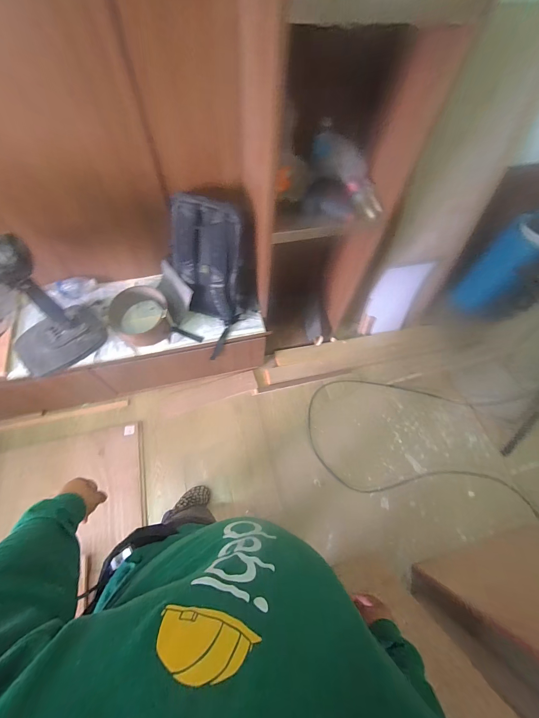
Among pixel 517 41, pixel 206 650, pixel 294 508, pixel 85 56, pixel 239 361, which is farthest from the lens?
pixel 239 361

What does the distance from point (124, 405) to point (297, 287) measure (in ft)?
3.571

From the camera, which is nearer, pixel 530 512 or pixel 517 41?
pixel 517 41

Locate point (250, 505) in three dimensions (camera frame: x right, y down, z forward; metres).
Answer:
(-0.086, 0.675, 1.303)

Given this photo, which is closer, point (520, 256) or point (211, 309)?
point (211, 309)

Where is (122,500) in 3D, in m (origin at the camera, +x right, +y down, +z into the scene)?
(-0.655, 0.631, 1.258)

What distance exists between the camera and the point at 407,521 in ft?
4.212

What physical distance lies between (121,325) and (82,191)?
502 mm

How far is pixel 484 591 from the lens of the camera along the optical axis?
45.35 inches

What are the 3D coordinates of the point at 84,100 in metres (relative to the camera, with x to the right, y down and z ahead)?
(-0.516, -0.722, 0.786)

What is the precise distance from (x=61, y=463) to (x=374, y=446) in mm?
1495

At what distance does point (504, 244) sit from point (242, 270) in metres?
1.392

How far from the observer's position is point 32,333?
1.145 m

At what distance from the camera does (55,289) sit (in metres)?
1.192

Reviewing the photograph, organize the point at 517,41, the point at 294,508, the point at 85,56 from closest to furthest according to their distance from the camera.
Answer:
the point at 85,56 < the point at 517,41 < the point at 294,508

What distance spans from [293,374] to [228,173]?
3.183 feet

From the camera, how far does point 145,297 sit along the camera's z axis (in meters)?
1.216

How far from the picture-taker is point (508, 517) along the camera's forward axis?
1.282 metres

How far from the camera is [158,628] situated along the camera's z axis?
17.5 centimetres

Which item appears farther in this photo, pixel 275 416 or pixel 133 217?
pixel 275 416

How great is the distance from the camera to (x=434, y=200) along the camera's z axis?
123.6cm

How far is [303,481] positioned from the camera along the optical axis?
132.6cm

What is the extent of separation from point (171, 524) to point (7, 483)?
1180mm
